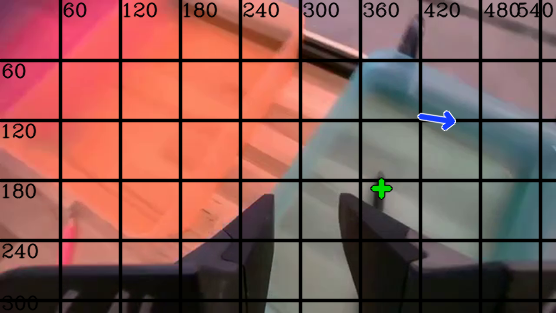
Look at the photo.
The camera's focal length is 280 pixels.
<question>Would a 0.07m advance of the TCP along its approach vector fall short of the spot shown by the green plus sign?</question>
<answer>yep</answer>
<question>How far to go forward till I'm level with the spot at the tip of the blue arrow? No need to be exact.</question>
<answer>0.19m</answer>
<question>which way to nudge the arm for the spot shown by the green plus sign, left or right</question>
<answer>right</answer>
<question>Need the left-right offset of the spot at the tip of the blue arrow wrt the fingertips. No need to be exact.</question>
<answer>right 0.17m</answer>
